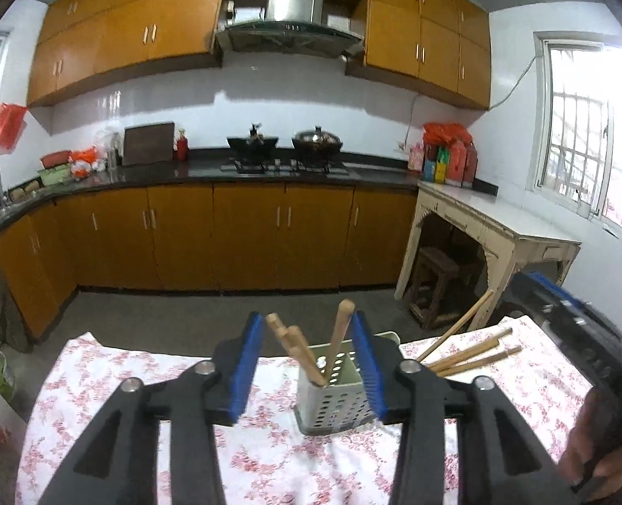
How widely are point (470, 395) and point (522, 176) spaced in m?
1.96

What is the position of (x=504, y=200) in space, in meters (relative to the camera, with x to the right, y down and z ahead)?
(1.399, -0.383, 1.457)

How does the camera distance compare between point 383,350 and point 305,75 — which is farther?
point 305,75

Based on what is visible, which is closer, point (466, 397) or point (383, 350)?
point (466, 397)

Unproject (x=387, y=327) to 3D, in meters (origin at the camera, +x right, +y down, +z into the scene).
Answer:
(0.447, 0.436, 1.427)

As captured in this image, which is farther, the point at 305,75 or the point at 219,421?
the point at 305,75

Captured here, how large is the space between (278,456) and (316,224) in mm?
1253

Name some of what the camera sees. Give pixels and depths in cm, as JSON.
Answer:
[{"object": "floral tablecloth", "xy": [140, 373], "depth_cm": 34.5}, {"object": "perforated utensil holder", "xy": [334, 406], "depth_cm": 26.9}]

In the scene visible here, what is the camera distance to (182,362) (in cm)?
39.1

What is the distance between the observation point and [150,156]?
149.1cm

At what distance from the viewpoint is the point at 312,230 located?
4.781ft

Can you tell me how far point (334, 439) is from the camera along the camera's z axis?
0.30m

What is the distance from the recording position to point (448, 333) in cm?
27.3

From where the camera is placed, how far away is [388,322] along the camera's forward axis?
57.48 inches

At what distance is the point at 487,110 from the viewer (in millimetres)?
1482

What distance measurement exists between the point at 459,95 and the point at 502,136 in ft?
1.45

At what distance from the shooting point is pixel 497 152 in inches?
58.70

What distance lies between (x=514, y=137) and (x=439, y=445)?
6.863 ft
